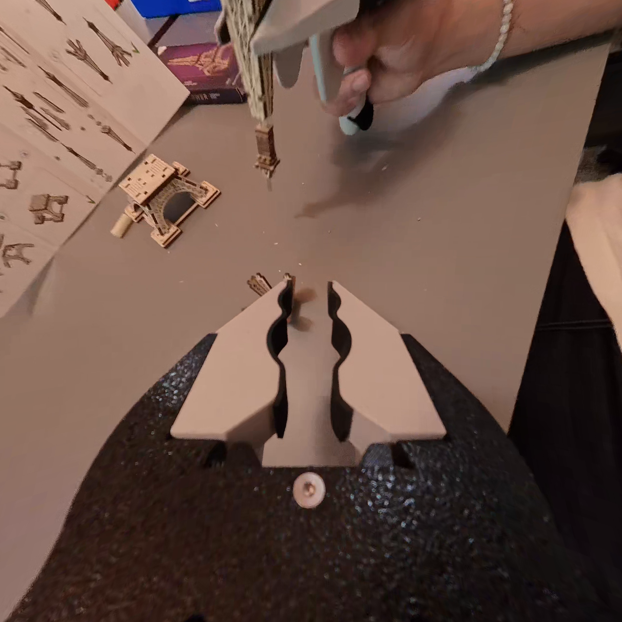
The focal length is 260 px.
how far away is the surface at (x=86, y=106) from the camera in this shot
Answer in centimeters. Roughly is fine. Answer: 29
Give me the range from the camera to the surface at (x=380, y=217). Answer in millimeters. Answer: 230
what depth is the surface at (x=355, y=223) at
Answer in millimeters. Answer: 233
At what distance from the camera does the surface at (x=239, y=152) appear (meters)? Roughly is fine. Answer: 0.30
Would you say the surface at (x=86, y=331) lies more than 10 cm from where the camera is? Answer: yes
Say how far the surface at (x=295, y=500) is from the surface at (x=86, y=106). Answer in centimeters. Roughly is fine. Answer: 44
